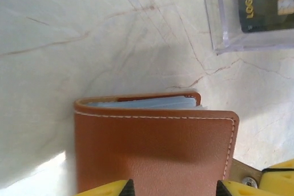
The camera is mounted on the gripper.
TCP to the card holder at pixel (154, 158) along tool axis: 1.3 centimetres.
